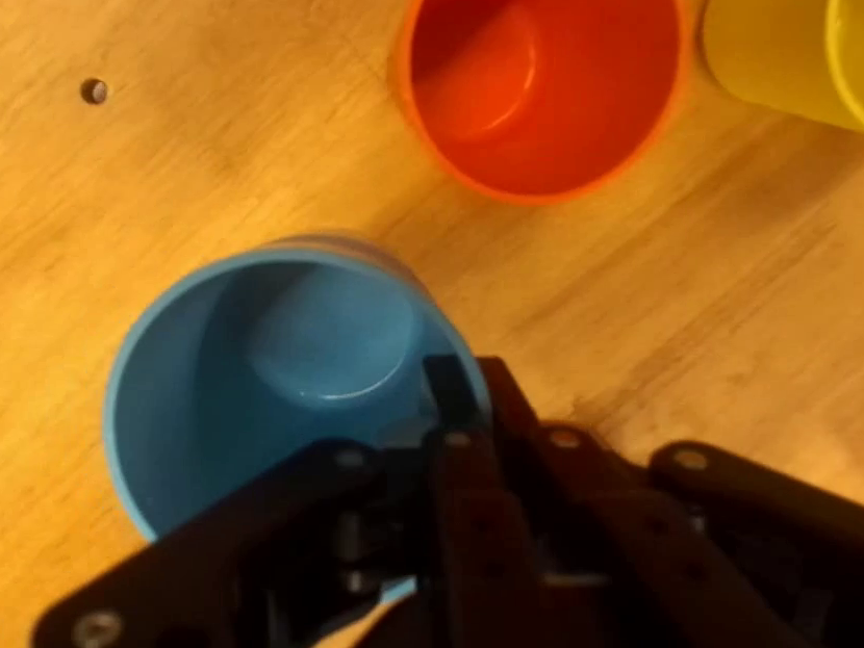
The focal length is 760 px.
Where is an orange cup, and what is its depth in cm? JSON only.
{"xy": [540, 51], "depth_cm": 28.1}
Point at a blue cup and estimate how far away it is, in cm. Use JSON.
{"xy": [272, 353], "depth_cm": 22.8}
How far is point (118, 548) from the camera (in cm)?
34.0
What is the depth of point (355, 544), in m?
0.120
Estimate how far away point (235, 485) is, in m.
0.185
